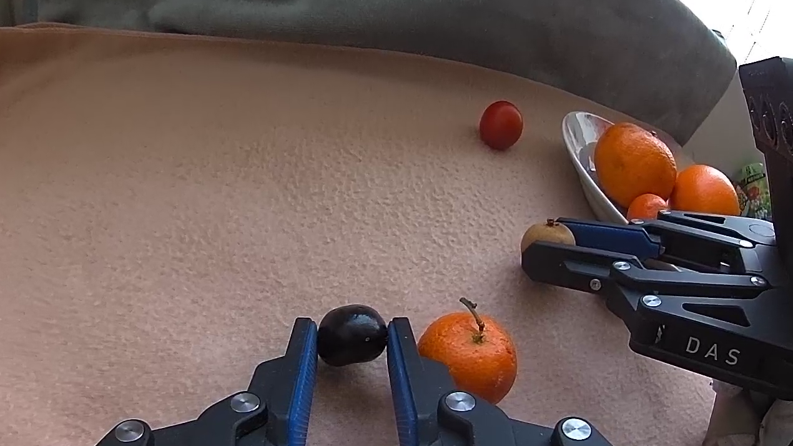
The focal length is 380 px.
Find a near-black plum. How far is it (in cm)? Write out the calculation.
Pixel: (352, 335)
Edges: (346, 305), (356, 363)
Size in the image = sqrt((356 - 346)**2 + (363 - 305)**2) = 59 px
Physical size ~ 1.9 cm
Distance = focal length * physical size / size in the image = 380 * 1.9 / 59 = 12.2 cm
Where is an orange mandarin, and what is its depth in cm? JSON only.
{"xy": [469, 357], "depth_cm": 11.0}
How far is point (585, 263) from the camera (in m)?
0.14
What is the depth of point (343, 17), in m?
0.24
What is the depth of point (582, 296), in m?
0.18
